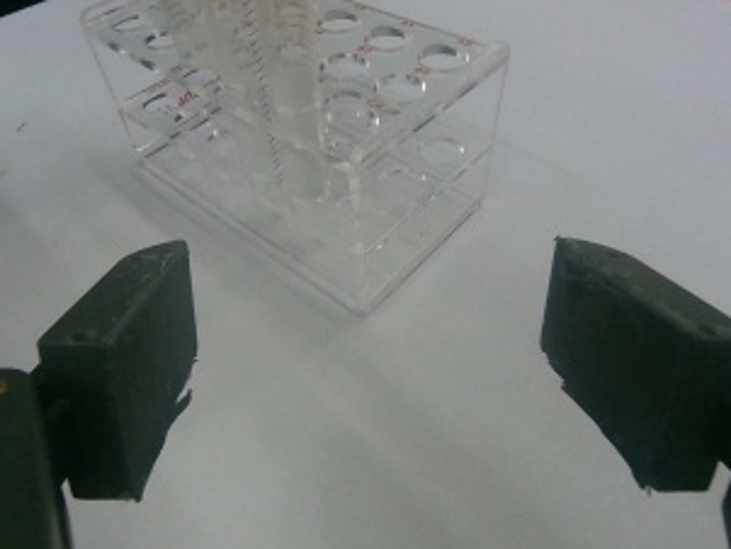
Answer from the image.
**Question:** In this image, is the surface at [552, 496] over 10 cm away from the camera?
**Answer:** yes

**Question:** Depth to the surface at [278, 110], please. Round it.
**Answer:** around 17 cm

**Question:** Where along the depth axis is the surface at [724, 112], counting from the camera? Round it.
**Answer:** around 27 cm

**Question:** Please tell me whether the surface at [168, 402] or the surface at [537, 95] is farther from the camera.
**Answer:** the surface at [537, 95]

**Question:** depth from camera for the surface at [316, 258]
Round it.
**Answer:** around 22 cm

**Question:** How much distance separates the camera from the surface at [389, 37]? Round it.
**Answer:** around 19 cm

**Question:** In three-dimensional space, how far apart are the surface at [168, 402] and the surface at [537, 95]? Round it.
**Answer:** around 26 cm

